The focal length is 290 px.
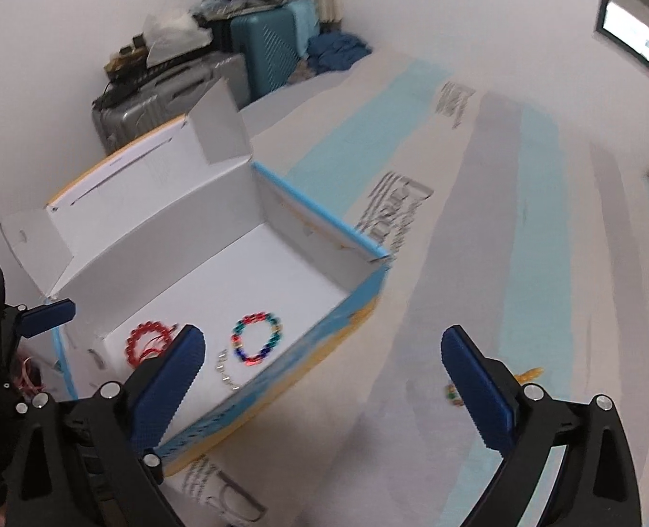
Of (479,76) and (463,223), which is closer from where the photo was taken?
(463,223)

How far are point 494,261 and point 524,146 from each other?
494mm

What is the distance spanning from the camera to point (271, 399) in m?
0.292

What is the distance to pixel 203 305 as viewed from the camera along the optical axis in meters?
0.377

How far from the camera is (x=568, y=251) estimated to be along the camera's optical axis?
0.454m

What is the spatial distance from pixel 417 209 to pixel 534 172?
0.413 m

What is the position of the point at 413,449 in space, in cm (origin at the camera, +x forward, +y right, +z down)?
(27.5, 10.0, 21.2)

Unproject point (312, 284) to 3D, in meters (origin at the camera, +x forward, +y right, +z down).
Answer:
(0.396, -0.016, 0.028)

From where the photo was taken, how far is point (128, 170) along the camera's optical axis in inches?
17.63

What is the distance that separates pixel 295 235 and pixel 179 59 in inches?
27.63

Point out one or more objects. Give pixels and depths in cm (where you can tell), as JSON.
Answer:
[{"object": "multicolour bead bracelet", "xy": [257, 338]}, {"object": "dark bead bracelet", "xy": [452, 393]}, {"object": "short pearl strand", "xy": [225, 374]}, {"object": "window", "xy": [643, 24]}, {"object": "red bead bracelet", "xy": [142, 343]}, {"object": "bed cover", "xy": [533, 233], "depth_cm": 48.0}]

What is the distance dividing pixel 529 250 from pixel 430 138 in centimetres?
37.2

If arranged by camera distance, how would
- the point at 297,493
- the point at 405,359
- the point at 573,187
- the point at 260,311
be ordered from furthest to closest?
the point at 573,187 → the point at 260,311 → the point at 405,359 → the point at 297,493

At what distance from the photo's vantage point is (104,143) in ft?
2.057

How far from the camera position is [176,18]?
0.504 meters

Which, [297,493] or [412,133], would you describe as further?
[412,133]

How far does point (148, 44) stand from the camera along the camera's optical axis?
1.653 feet

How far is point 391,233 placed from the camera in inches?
18.34
